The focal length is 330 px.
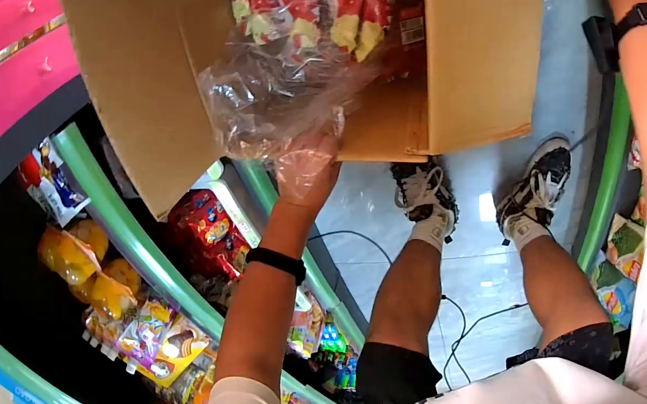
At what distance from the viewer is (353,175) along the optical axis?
177.3cm

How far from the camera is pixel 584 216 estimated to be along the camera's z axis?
0.72 metres

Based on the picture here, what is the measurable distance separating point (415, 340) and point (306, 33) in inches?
18.90

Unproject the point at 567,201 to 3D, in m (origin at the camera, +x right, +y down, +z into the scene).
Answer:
(0.640, 0.022, 0.705)

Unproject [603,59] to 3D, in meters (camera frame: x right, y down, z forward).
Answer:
(0.311, -0.150, 0.244)

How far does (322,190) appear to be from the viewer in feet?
1.52

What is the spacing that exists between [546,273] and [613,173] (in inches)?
10.89

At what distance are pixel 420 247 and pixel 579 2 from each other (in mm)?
587

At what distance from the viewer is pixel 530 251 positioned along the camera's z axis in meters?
0.56

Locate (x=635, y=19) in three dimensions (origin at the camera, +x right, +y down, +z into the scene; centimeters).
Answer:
(30.3, -16.8, 17.5)

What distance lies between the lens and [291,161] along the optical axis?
39.8cm

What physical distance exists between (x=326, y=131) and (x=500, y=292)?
0.99 metres

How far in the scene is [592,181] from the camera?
643 mm

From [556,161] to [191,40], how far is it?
0.76 meters

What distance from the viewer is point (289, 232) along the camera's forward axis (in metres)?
0.45

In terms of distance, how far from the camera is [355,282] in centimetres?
121.5

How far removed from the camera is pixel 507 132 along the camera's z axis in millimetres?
395
